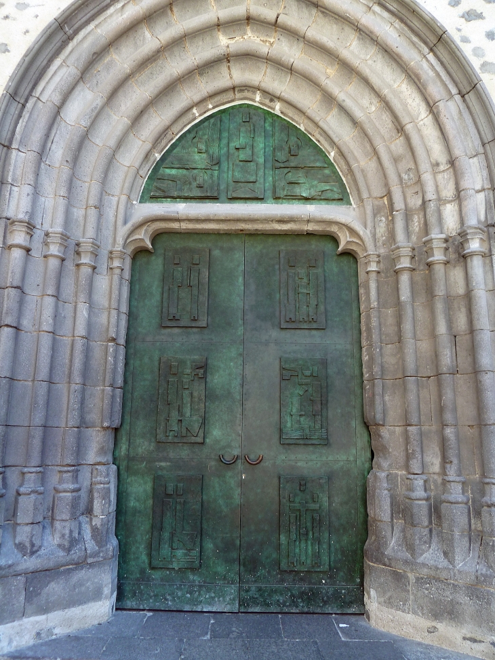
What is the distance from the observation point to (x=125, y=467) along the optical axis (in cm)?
395

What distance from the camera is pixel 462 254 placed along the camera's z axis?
3658mm

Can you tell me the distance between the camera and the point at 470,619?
3.17 meters

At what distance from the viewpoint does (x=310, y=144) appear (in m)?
4.53

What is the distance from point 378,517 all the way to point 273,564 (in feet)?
3.10

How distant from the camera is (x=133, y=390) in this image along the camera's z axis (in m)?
4.07

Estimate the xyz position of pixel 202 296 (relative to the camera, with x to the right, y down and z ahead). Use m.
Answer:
(-0.41, -0.31, 4.20)

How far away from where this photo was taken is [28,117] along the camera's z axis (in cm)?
375

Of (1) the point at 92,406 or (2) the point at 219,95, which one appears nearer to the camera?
(1) the point at 92,406

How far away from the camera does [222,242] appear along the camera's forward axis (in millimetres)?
4367

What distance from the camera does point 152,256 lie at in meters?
4.34

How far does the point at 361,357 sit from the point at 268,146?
223cm

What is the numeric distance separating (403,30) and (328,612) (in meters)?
4.89

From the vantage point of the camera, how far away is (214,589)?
148 inches

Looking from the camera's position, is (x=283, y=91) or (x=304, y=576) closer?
(x=304, y=576)

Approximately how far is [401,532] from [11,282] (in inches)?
139

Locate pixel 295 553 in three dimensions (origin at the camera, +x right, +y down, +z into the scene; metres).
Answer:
(0.39, 1.84, 3.81)

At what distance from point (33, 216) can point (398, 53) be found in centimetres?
334

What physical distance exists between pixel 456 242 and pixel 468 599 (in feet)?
8.61

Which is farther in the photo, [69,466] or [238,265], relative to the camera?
[238,265]

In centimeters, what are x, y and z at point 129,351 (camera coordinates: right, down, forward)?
(-106, 19, 413)
